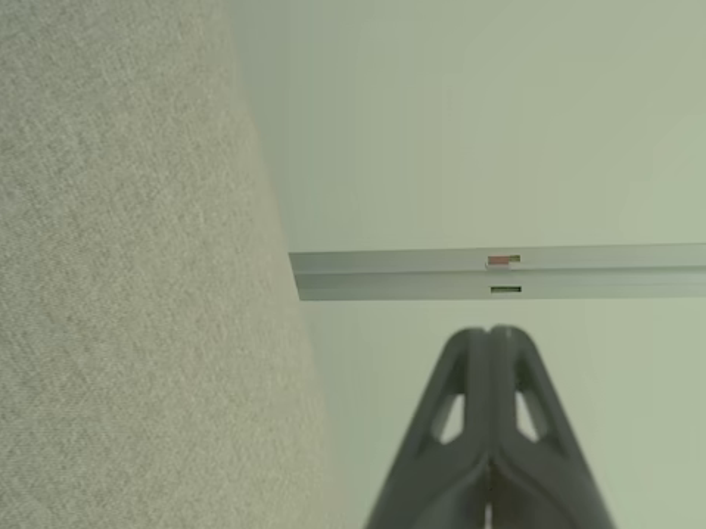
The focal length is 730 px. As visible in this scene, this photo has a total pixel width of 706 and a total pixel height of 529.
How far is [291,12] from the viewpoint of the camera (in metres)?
0.675

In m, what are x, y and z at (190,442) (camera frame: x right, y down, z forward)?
(-0.066, 0.075, 0.308)

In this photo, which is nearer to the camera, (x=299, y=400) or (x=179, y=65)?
(x=179, y=65)

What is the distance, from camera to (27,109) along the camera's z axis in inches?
8.92

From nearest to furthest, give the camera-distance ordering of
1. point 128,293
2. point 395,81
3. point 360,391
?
point 128,293 → point 395,81 → point 360,391

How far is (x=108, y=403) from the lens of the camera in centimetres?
25.5

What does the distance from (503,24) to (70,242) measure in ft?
1.663

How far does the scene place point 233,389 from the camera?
1.157 ft

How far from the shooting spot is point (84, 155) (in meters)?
0.252

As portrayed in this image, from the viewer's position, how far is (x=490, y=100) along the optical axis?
0.682 meters

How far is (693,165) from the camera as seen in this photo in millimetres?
671

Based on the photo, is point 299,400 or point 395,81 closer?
point 299,400

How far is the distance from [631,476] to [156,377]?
0.801 metres

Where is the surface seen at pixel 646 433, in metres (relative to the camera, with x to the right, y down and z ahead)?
(0.377, 0.216, 0.863)

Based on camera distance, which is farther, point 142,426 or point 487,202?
point 487,202

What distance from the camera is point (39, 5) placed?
9.27 inches

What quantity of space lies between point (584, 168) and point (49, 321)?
0.579m

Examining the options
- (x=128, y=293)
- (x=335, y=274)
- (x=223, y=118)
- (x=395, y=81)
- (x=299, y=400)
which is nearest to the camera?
(x=128, y=293)

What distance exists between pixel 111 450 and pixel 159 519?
0.142 ft

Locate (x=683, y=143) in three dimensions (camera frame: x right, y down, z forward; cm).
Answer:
(32.1, -11.9, 66.2)

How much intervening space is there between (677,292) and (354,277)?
360 mm

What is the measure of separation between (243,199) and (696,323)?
23.44 inches

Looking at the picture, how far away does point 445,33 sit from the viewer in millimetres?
659
